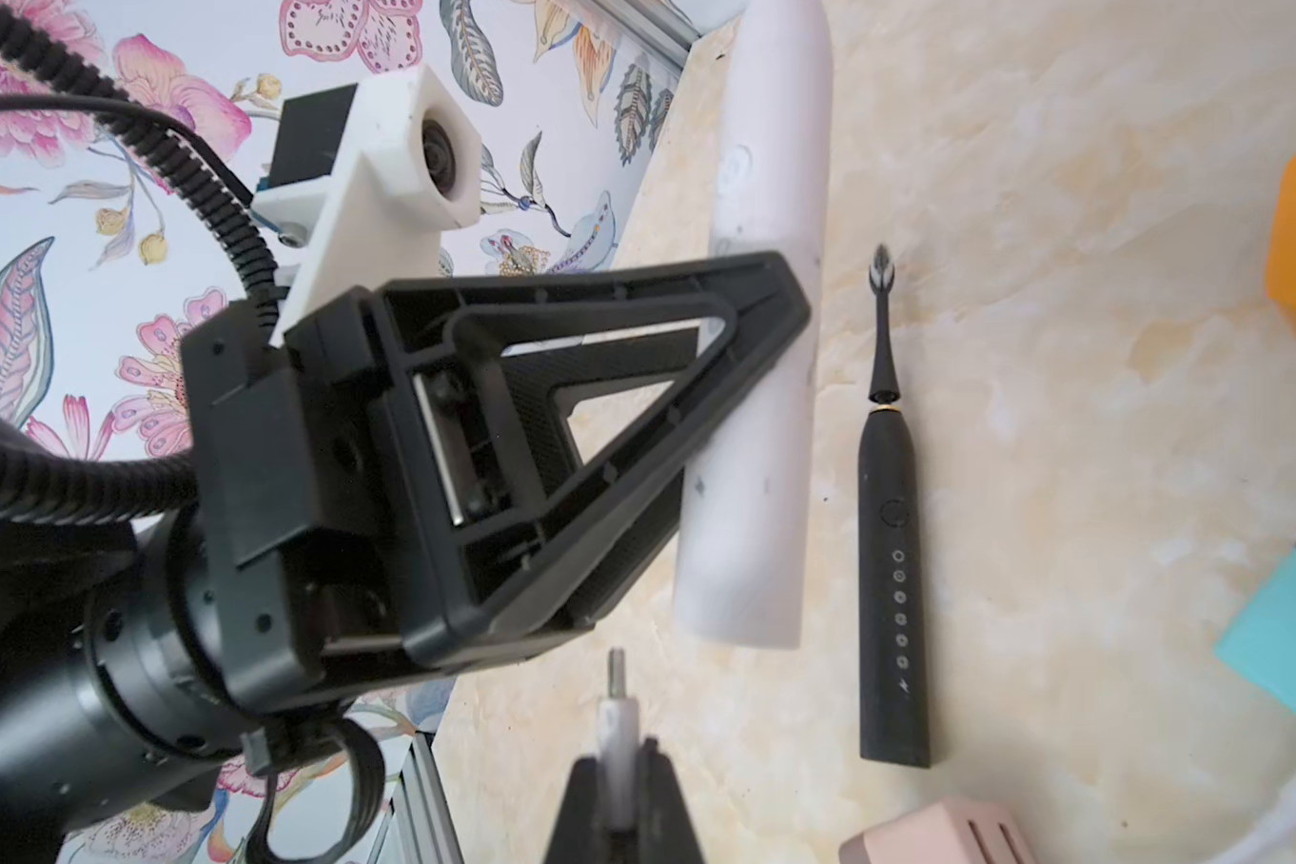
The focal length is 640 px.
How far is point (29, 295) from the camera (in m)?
0.495
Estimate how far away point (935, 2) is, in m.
0.350
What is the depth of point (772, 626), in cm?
10.8
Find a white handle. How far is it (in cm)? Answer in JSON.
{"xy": [744, 538], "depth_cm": 10.9}
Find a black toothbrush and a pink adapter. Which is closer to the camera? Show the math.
Black toothbrush: at (895, 560), depth ~ 25.1 cm
Pink adapter: at (936, 861), depth ~ 19.0 cm
Depths: 19.0 < 25.1
Closer to the camera: pink adapter
